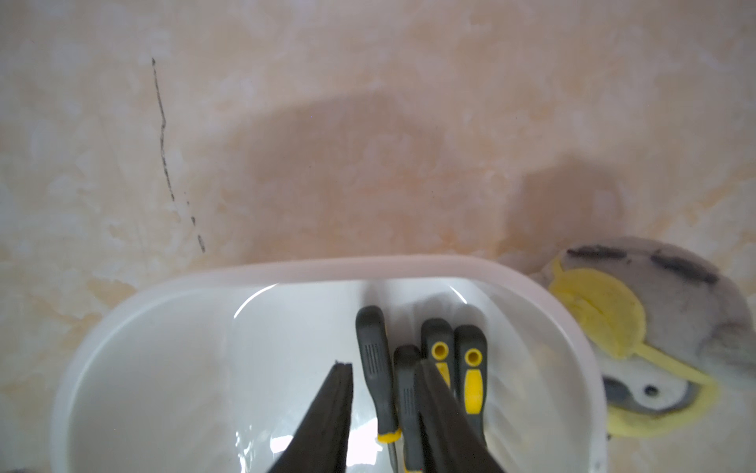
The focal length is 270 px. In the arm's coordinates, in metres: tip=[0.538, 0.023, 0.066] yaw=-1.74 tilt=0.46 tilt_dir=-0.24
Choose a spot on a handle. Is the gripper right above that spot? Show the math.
Handle: at (371, 326)
Going straight down, the gripper lands at: (378, 347)
Gap right in the image ≈ -0.004 m
Gap up in the image ≈ 0.010 m
Image right, in the arm's axes = (cos(yaw), sin(yaw)) = (cos(-1.74), sin(-1.74)) = (-0.168, -0.986)
Image up, in the arm's axes = (-sin(yaw), cos(yaw)) = (0.986, -0.168)
Move = gap right × image right + gap up × image up = -0.004 × (-0.168, -0.986) + 0.010 × (0.986, -0.168) = (0.011, 0.002) m
New position = tip + move = (0.538, 0.023) + (0.011, 0.002) = (0.549, 0.025) m
Distance to move = √(0.011² + 0.002²) = 0.011 m
Lined up (within 0.02 m)? 0.011 < 0.02, so yes
